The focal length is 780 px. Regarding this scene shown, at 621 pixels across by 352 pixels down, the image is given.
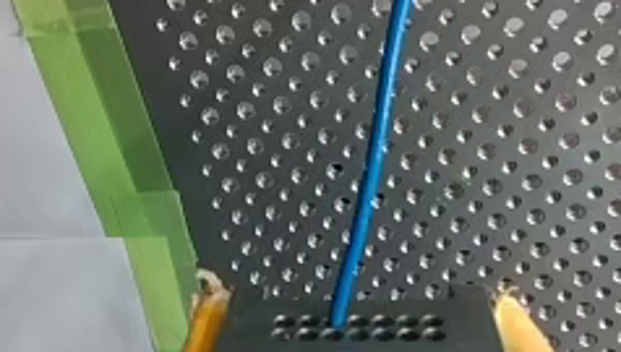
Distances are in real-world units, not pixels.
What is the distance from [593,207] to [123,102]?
0.252 m

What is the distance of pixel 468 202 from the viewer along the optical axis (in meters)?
0.410

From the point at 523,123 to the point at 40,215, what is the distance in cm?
27.9

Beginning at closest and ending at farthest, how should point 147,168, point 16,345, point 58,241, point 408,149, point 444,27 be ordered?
point 444,27 → point 408,149 → point 147,168 → point 58,241 → point 16,345

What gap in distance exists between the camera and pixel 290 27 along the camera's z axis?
39.0 cm

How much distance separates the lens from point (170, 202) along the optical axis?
445 mm

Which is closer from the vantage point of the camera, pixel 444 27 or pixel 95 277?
pixel 444 27

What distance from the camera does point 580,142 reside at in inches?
15.16

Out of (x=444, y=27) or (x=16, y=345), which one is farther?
(x=16, y=345)

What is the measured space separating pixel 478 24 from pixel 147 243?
0.224 m

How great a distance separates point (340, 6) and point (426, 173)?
0.316ft

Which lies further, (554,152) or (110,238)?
(110,238)

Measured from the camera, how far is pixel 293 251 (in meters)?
0.442

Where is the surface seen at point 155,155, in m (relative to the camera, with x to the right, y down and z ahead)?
(-0.085, -0.011, 0.434)

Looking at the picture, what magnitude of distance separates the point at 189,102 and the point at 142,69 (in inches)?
1.14

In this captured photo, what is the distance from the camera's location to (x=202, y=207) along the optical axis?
17.40 inches

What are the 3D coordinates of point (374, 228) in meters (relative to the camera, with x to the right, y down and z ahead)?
(0.035, 0.029, 0.427)

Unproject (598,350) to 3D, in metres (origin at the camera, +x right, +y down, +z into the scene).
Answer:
(0.162, 0.098, 0.432)

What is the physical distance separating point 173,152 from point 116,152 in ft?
0.108

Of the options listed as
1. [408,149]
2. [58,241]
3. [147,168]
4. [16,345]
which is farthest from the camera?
[16,345]

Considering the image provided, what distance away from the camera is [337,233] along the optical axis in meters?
0.432

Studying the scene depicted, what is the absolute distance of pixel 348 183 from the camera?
0.419m

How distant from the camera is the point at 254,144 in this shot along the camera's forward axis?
0.423 meters
